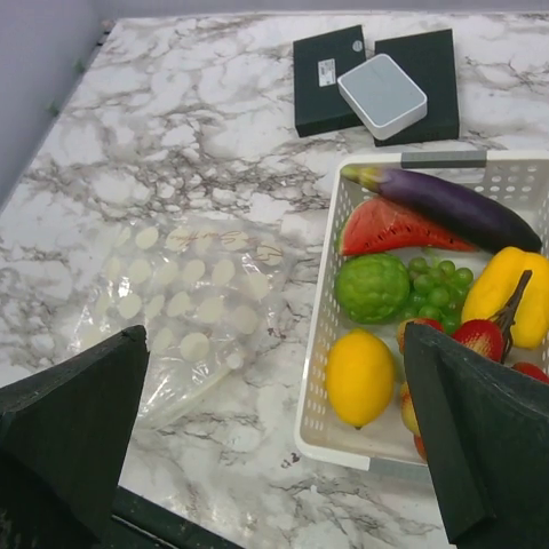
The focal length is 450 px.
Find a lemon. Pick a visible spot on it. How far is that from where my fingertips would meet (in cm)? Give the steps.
Where the fingertips would meet: at (276, 336), depth ~ 14.9 cm
Lemon: at (360, 365), depth ~ 39.4 cm
Ahead = object depth - fingertip depth = 39.4 - 14.9 = 24.5 cm
Right of the fingertips ~ 6.4 cm
Down from the fingertips ~ 5.7 cm
Distance = sqrt(ahead**2 + right**2 + down**2) = sqrt(24.5**2 + 6.4**2 + 5.7**2) = 26.0 cm
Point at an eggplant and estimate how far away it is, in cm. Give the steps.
Position in the image: (477, 217)
Opposite edges: (376, 167), (539, 251)
Size in pixels = sqrt((539 - 376)**2 + (251 - 167)**2) = 183 px
Actual size ~ 17.4 cm
Depth = focal length * actual size / size in pixels = 450 * 17.4 / 183 = 42.8 cm
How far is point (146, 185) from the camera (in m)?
0.646
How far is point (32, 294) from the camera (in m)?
0.626
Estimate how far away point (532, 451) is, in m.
0.070
